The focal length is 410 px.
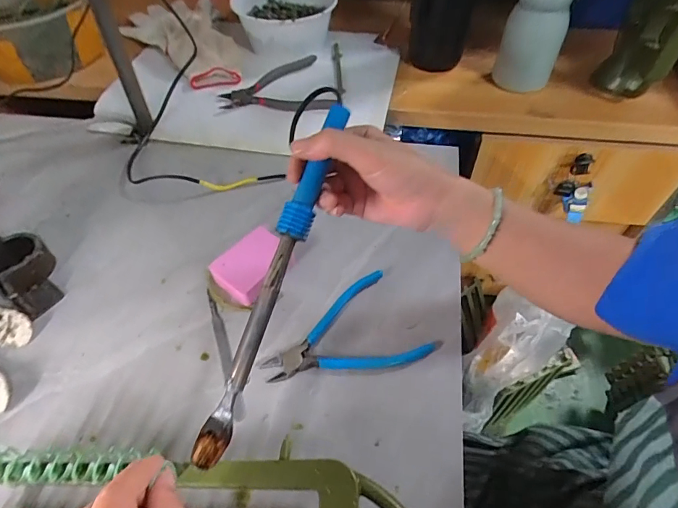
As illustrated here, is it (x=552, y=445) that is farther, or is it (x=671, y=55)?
(x=671, y=55)

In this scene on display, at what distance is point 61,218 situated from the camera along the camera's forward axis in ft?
1.686

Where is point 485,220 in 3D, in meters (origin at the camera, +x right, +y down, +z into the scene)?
(0.124, -0.028, 0.348)

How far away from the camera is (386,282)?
1.407 ft

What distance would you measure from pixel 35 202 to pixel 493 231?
563 millimetres

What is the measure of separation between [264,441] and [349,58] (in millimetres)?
620

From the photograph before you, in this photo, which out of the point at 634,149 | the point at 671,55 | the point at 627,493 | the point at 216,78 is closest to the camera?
the point at 627,493

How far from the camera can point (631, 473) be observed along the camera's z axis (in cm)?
27.4

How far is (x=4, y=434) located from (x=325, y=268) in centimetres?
32.0

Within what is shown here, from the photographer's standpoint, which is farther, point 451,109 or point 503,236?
point 451,109

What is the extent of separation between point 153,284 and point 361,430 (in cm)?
26.8

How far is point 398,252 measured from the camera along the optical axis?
447 millimetres

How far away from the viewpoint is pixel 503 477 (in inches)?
16.86

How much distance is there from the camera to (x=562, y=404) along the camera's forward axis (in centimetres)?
106.5

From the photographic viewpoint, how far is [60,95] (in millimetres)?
664

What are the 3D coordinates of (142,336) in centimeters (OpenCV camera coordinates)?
(-19.5, 8.1, 40.7)

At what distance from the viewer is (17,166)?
22.99 inches

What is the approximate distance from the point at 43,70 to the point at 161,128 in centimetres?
25.7

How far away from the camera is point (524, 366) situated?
31.61 inches

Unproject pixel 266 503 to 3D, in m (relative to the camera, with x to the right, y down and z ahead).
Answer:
(-0.055, 0.190, 0.313)

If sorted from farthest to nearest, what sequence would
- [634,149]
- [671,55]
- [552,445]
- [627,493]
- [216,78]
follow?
[216,78], [634,149], [671,55], [552,445], [627,493]

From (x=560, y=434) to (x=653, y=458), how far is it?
0.221 m

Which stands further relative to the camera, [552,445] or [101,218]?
[101,218]
